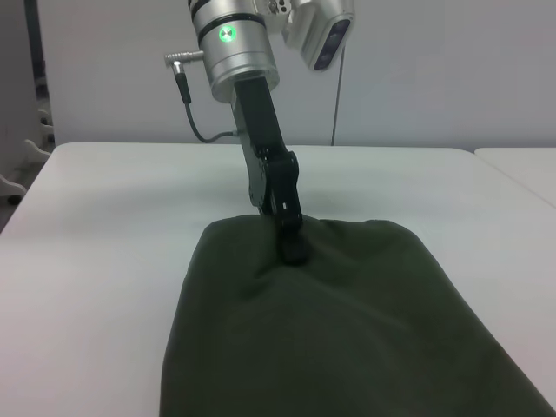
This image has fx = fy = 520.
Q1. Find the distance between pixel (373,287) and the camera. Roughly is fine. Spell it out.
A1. forty centimetres

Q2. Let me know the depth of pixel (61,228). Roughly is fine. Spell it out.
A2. forty-nine centimetres

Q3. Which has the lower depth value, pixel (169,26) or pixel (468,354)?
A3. pixel (468,354)

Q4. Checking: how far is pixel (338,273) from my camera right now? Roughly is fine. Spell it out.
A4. forty-one centimetres

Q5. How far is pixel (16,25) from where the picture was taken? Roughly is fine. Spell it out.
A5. two hundred forty-six centimetres

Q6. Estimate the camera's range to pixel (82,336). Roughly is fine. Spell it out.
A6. thirty-six centimetres

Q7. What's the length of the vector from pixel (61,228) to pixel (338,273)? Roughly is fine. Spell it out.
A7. twenty-six centimetres

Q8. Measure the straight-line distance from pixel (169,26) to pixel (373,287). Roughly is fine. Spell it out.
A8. forty-seven centimetres

